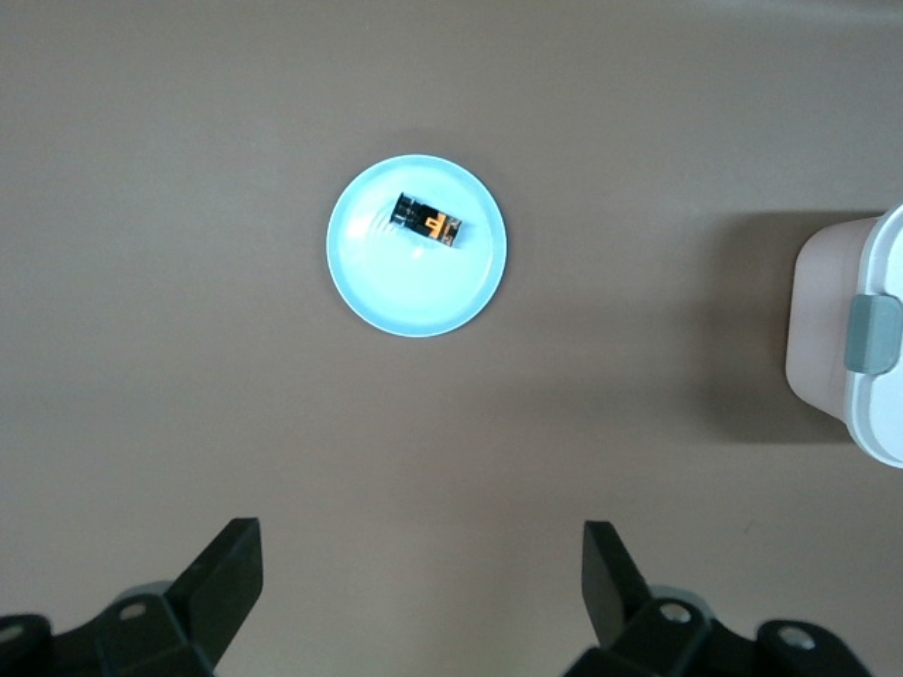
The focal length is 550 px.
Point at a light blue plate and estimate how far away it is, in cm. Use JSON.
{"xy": [415, 285], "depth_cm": 58.2}
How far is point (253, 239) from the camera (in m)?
0.58
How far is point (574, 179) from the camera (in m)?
0.57
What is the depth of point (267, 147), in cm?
56.3
